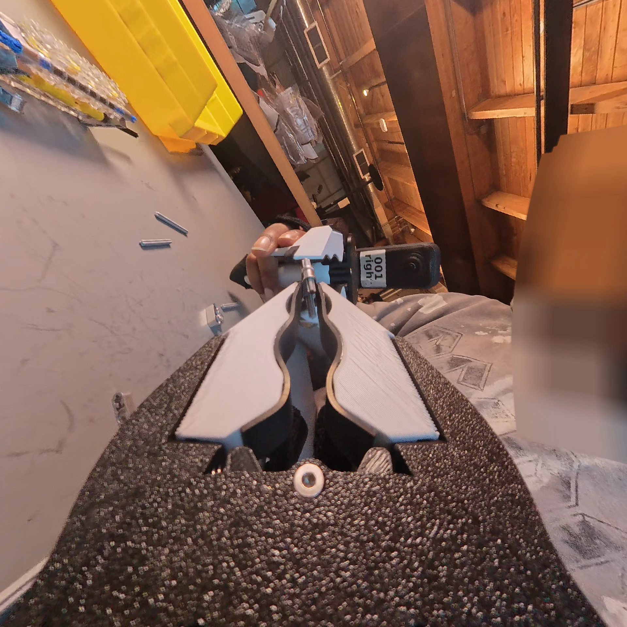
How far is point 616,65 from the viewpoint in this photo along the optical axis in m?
2.100

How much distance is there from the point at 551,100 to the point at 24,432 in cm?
353.9

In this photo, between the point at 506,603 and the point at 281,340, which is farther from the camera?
the point at 281,340

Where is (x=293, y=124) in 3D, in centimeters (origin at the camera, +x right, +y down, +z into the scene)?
(-4.9, -45.5, 63.4)

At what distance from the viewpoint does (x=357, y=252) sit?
0.963 feet

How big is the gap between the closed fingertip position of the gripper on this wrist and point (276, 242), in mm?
96

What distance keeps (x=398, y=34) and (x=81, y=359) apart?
4787 millimetres

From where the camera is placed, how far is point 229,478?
52mm

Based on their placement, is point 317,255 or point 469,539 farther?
point 317,255

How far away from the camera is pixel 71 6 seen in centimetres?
26.7

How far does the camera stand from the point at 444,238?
4.657 meters

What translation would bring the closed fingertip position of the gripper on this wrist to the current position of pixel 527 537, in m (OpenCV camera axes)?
(0.039, 0.055, -0.105)

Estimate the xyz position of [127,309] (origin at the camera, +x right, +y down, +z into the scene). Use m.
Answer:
(-0.114, -0.003, 0.162)

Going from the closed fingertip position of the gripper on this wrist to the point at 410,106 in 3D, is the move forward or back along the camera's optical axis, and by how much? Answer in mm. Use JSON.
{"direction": "forward", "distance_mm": 3491}

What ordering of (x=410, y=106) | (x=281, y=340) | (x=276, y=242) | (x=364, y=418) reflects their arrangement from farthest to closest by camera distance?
(x=410, y=106), (x=276, y=242), (x=281, y=340), (x=364, y=418)

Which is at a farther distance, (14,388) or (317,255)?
(317,255)

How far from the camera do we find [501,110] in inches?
115.41

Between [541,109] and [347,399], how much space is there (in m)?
3.701

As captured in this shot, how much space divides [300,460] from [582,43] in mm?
3869

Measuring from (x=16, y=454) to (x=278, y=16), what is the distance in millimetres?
1293

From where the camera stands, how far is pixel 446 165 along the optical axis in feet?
12.627

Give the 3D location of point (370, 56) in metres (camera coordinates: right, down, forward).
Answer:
(1.027, -4.666, 4.767)

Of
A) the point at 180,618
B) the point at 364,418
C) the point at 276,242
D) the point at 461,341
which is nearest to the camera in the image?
the point at 180,618

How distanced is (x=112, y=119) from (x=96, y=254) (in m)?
0.132

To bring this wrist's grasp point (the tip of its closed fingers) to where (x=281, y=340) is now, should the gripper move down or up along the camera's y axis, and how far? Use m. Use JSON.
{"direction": "down", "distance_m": 0.024}

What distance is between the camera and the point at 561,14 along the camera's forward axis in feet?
6.352

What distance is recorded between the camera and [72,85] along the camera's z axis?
169 millimetres
